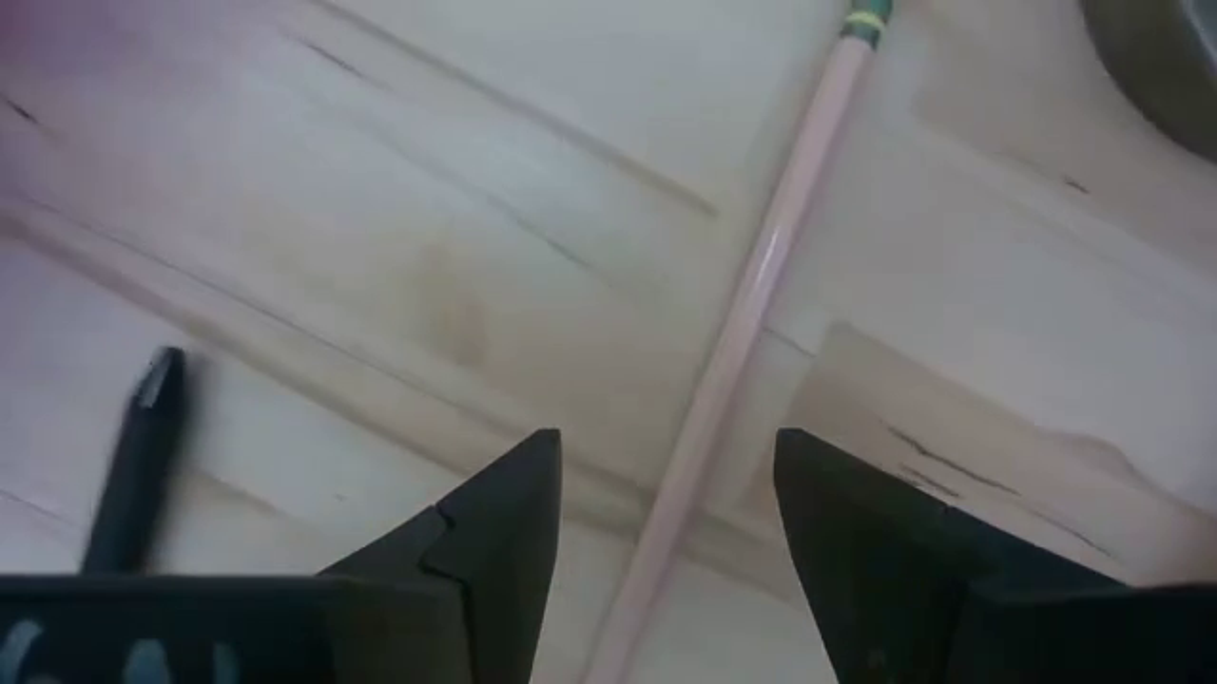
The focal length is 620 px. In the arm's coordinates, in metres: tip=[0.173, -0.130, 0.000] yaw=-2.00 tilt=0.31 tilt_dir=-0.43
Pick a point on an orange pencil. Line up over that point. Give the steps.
Orange pencil: at (763, 266)
Where the gripper would land: (661, 432)
Gap right in the picture ≈ 0.020 m
Gap up in the picture ≈ 0.035 m
Picture right, in the arm's axes = (cos(yaw), sin(yaw)) = (cos(-2.00), sin(-2.00)) = (-0.416, -0.909)
Picture up, in the arm's axes = (-sin(yaw), cos(yaw)) = (0.909, -0.416)
Move = gap right × picture right + gap up × picture up = 0.020 × (-0.416, -0.909) + 0.035 × (0.909, -0.416) = (0.023, -0.033) m
New position = tip + move = (0.173, -0.130) + (0.023, -0.033) = (0.196, -0.163) m
Distance to move = √(0.023² + (-0.033)²) = 0.040 m
Lined up already (within 0.02 m)? 0.040 ≥ 0.02, so no
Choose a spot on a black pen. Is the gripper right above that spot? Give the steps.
Black pen: at (132, 456)
Where the gripper would land: (661, 432)
Gap right in the picture ≈ -0.104 m
Gap up in the picture ≈ -0.004 m
Picture right, in the arm's axes = (cos(yaw), sin(yaw)) = (cos(-2.00), sin(-2.00)) = (-0.416, -0.909)
Picture up, in the arm's axes = (-sin(yaw), cos(yaw)) = (0.909, -0.416)
Move = gap right × picture right + gap up × picture up = -0.104 × (-0.416, -0.909) + (-0.004) × (0.909, -0.416) = (0.040, 0.096) m
New position = tip + move = (0.173, -0.130) + (0.040, 0.096) = (0.213, -0.034) m
Distance to move = √(0.040² + 0.096²) = 0.104 m
Lined up (within 0.02 m)? 0.104 ≥ 0.02, so no
